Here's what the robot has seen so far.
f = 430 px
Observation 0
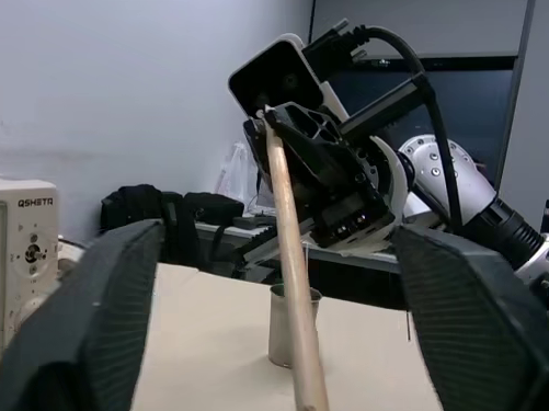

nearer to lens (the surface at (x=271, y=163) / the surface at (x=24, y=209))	surface at (x=271, y=163)
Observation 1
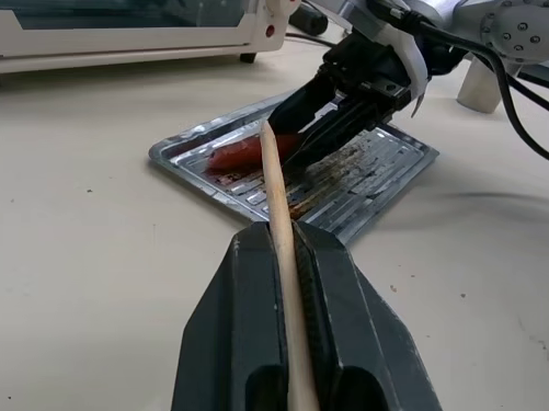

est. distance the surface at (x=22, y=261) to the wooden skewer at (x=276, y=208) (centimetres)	14.1
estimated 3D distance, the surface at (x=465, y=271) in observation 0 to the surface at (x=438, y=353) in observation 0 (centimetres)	2.0
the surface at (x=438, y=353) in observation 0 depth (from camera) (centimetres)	8.5
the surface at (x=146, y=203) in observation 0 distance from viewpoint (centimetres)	115.3
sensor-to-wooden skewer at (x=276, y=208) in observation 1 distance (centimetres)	10.5
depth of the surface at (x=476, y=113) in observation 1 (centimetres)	54.7
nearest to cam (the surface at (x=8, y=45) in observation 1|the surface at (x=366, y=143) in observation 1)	surface at (x=8, y=45) in observation 1
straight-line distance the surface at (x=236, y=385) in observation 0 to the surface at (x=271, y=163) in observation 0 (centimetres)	32.8
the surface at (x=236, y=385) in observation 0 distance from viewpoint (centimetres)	43.9
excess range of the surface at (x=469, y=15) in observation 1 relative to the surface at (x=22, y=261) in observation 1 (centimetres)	12.6
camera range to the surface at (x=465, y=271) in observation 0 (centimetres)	7.6
